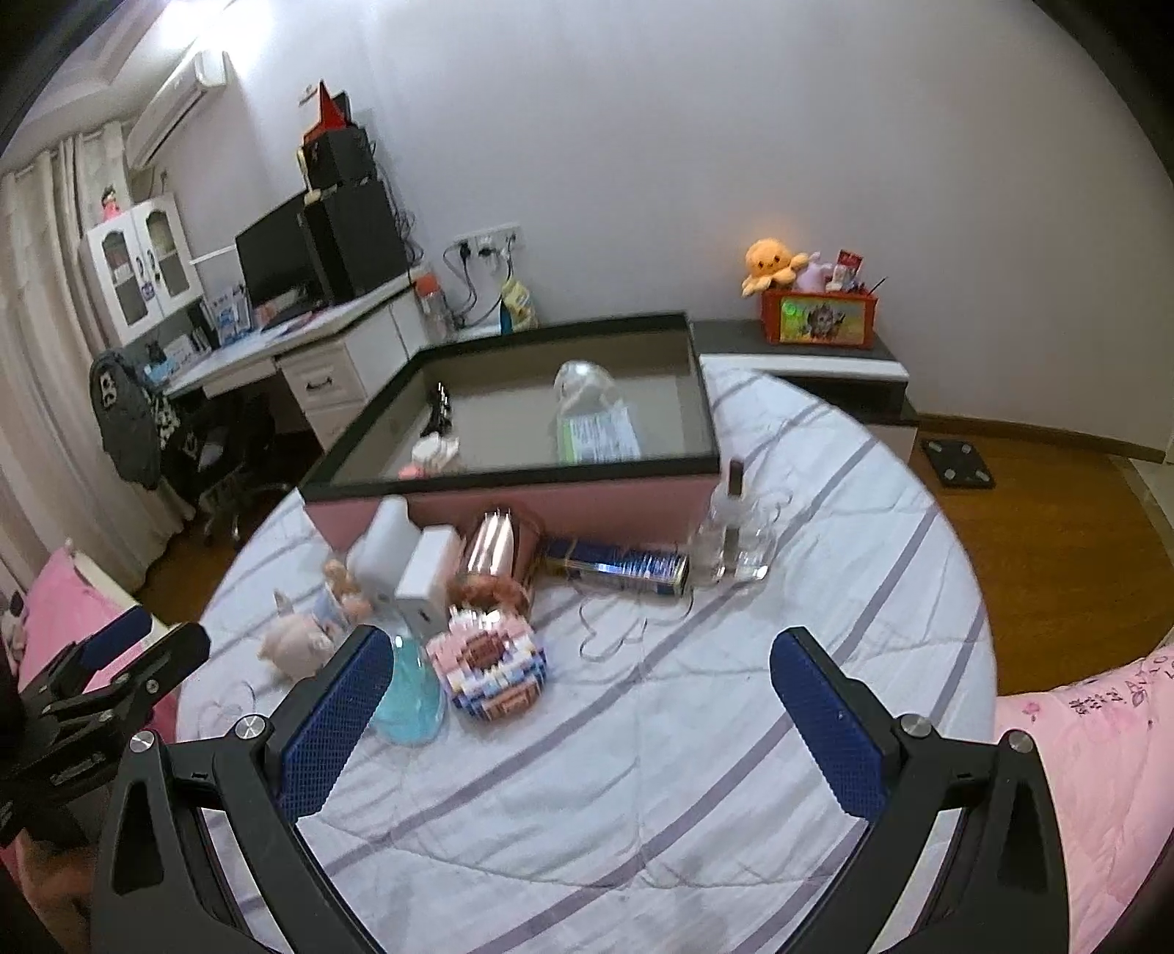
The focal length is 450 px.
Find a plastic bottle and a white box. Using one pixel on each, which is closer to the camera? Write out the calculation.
Plastic bottle: at (595, 419), depth ≈ 30.7 cm
White box: at (426, 580), depth ≈ 22.4 cm
Compare the depths: 22.4 < 30.7
Closer: white box
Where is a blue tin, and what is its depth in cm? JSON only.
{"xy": [617, 566], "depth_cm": 23.8}
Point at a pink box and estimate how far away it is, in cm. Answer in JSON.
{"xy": [514, 470], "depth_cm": 24.2}
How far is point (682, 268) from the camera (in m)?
1.248
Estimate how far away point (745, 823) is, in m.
0.135
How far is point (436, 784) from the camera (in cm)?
16.9
